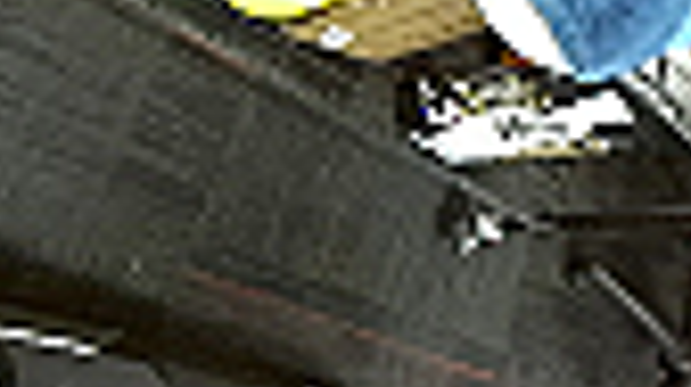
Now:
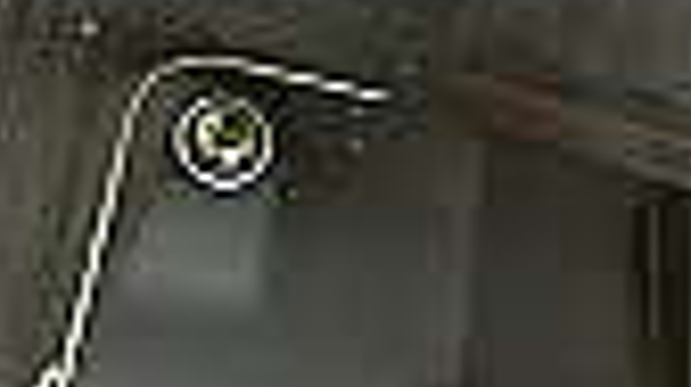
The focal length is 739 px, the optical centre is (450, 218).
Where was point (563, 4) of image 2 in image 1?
[287, 216]
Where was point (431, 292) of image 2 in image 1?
out of view
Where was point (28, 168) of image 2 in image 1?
out of view
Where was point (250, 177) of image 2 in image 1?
out of view
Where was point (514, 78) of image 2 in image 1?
[234, 274]
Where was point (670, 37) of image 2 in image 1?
[374, 249]
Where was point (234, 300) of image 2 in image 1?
out of view
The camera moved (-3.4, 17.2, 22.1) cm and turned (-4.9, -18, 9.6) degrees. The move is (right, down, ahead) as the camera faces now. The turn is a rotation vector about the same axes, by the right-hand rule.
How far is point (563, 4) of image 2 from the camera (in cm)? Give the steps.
Match in image 1: (287, 216)
Lens distortion: small
Corrected for the turn = (287, 216) rotated by (4.9, 18, -9.6) degrees = (518, 161)
Parallax in y = 161 - 4 = 157 px
Pixels from centre = 161 - 218 = -57 px
Depth = (focal length * move down - pixels from centre * move ahead) / parallax = (739 * 17.2 - (-57) * 22.1) / 157 = (12710.8 - (-1259.7)) / 157 = 13970.5 / 157 = 89.0 cm
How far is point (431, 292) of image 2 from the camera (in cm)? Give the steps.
Match in image 1: out of view, so can't triangulate
Depth by eye ~ 48.6 cm
